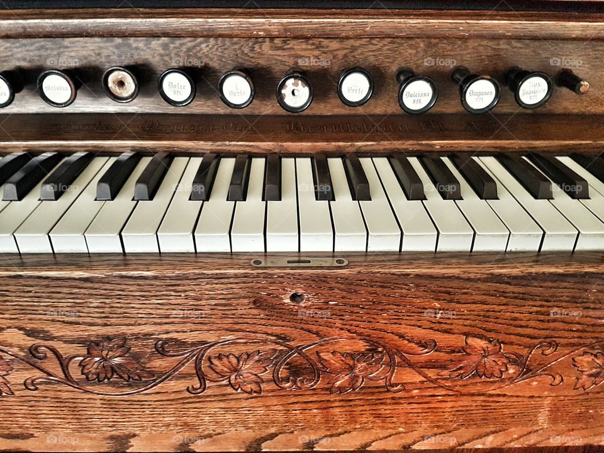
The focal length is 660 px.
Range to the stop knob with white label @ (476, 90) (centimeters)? 46.6 cm
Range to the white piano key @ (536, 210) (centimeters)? 43.8 cm
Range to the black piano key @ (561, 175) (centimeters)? 46.1 cm
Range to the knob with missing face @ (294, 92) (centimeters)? 46.9 cm
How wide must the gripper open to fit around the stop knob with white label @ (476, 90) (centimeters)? 2.8 cm
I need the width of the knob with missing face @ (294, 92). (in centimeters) 2.6 cm
